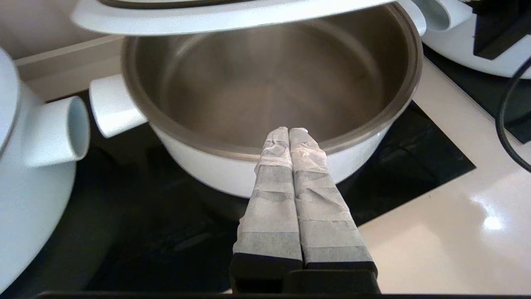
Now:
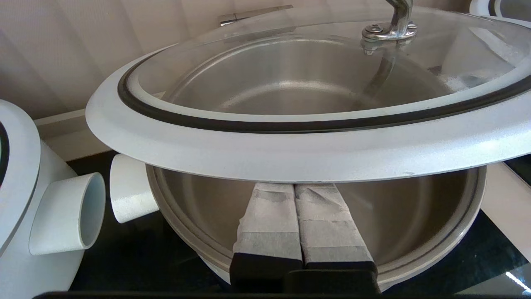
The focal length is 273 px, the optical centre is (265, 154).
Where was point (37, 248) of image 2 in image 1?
[30, 159]
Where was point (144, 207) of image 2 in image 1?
[129, 121]
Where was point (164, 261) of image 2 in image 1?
[150, 178]
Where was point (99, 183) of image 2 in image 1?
[80, 106]
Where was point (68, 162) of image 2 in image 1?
[43, 102]
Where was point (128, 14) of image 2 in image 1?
out of view
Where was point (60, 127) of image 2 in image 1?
[28, 70]
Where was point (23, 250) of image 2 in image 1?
[18, 163]
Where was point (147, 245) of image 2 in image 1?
[133, 166]
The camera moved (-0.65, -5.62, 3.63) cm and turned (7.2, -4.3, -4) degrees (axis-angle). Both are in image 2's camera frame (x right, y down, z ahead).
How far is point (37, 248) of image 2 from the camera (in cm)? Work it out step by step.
In image 1: (30, 159)
Lens distortion: small
With the camera's turn undone = (30, 159) rotated by (-7.2, 4.3, 4) degrees = (61, 177)
Disparity in y = 177 - 248 = -71 px
Pixels from centre = 177 - 154 = 23 px
Depth = (focal length · move down - pixels from centre · move ahead) / disparity = (273 · (-5.62) - 23 · 3.63) / (-71) = (-1534.26 - 83.49) / (-71) = -1617.75 / (-71) = 22.8 cm
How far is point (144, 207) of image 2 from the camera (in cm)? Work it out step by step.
In image 1: (129, 121)
Lens distortion: small
With the camera's turn undone = (129, 121) rotated by (-7.2, 4.3, 4) degrees = (156, 148)
Disparity in y = 148 - 207 = -59 px
Pixels from centre = 148 - 154 = -6 px
Depth = (focal length · move down - pixels from centre · move ahead) / disparity = (273 · (-5.62) - (-6) · 3.63) / (-59) = (-1534.26 - (-21.78)) / (-59) = -1512.48 / (-59) = 25.6 cm
